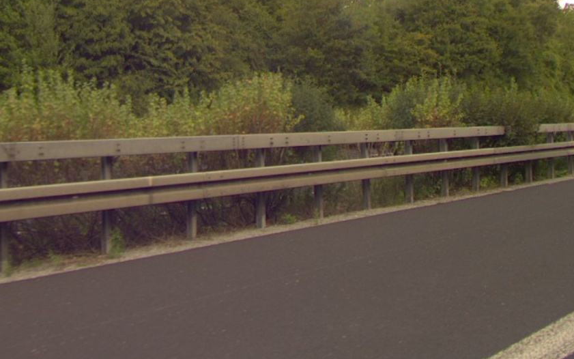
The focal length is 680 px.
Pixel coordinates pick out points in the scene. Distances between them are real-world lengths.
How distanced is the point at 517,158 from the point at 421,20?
44.4 metres

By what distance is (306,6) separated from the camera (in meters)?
45.5

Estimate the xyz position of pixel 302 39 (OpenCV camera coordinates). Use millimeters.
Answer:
(999, -9028, 45978)

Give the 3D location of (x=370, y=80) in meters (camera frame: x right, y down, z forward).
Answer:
(6.00, -7.03, 51.93)

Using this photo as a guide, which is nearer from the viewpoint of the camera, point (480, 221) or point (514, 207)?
point (480, 221)

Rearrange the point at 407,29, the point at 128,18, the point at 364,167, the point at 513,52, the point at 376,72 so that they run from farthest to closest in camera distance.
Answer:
the point at 513,52
the point at 407,29
the point at 376,72
the point at 128,18
the point at 364,167

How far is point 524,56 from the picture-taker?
64329 mm

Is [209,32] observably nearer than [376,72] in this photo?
Yes

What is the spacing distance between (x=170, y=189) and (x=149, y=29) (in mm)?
30496

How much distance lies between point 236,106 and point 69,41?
82.5 ft

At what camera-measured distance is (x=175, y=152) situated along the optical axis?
29.6ft

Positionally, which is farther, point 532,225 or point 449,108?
point 449,108

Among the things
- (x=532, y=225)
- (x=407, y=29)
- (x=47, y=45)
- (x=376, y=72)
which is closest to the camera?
(x=532, y=225)

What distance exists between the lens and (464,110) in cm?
1506

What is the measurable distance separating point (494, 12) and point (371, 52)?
22614 mm

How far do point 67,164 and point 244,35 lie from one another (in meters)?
38.1

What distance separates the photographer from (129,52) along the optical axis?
35.2m

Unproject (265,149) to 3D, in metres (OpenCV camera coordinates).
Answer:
(-0.32, -0.40, 9.60)

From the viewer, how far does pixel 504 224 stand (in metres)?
9.25

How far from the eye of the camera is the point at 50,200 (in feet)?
21.3

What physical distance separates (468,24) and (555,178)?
144 ft

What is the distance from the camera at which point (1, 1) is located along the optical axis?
28.4m

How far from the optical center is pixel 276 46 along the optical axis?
160ft
